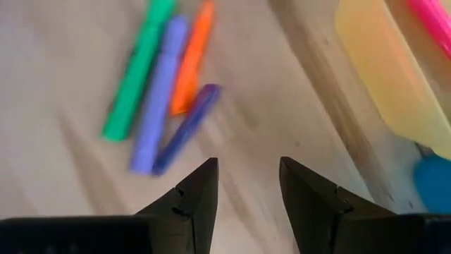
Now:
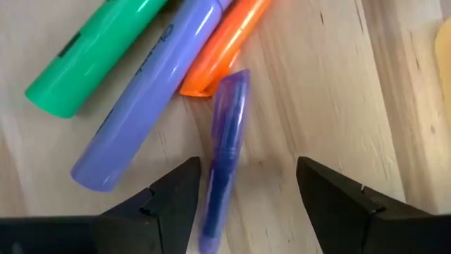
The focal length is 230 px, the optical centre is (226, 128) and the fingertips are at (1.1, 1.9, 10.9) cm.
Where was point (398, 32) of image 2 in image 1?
[305, 24]
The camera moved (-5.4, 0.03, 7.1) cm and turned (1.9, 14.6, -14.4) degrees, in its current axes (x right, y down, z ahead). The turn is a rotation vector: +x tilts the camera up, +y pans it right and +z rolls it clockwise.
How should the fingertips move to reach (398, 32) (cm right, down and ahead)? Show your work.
Match in image 1: (305, 24)
Lens distortion: small
Without the rotation = (305, 24) rotated by (-1.9, -14.6, 14.4) degrees = (264, 53)
Shift in x = 264 - 398 = -134 px
Pixels from centre = 264 - 226 = 38 px
Depth = (focal length * move right - pixels from centre * move ahead) / shift = (230 * (-5.4) - 38 * 7.1) / (-134) = (-1242 - 269.8) / (-134) = -1511.8 / (-134) = 11.3 cm
Right of the camera: about 8.6 cm
Down from the camera: about -4.8 cm
From the fingertips = (right, down, depth) - fingertips = (8.6, -4.8, 11.3) - (1.1, 1.9, 10.9) = (7.5, -6.7, 0.4) cm
Is that point where the fingertips would close? no
